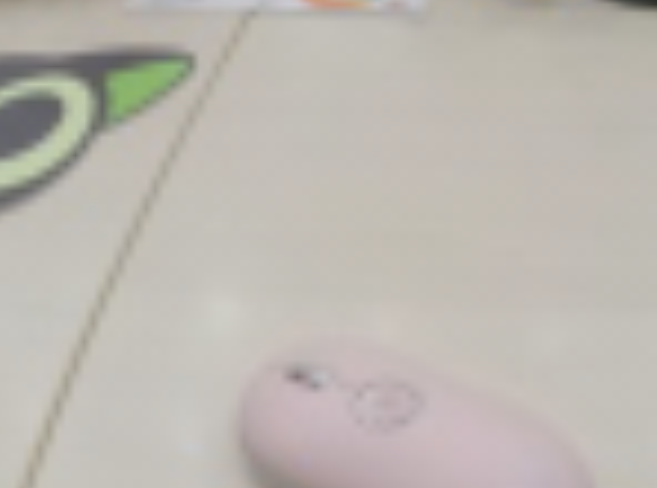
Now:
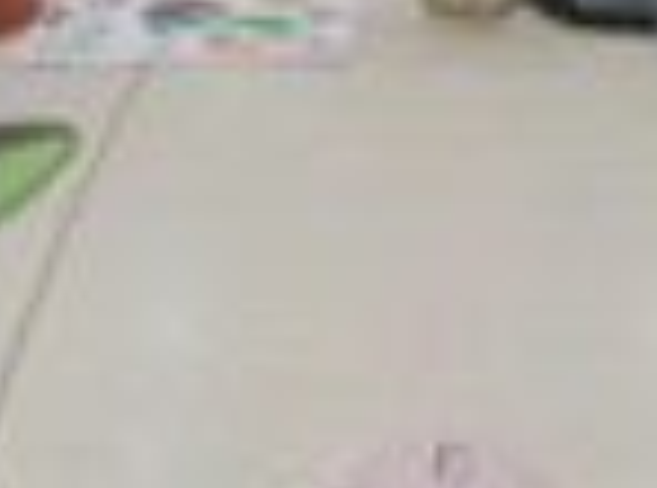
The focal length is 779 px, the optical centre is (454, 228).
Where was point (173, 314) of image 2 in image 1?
[280, 187]
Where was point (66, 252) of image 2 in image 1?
[189, 142]
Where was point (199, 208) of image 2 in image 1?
[301, 116]
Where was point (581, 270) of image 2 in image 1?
[612, 175]
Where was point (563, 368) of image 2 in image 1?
[593, 239]
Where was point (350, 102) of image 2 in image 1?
[426, 47]
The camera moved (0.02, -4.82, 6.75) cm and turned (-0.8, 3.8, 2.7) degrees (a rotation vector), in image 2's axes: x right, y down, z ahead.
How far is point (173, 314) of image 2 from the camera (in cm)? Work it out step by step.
Same point in image 1: (280, 187)
Lens distortion: too large to triangulate
Estimated depth ~ 25.7 cm
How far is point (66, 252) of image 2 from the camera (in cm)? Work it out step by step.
Same point in image 1: (189, 142)
Lens distortion: too large to triangulate
Estimated depth ~ 27.6 cm
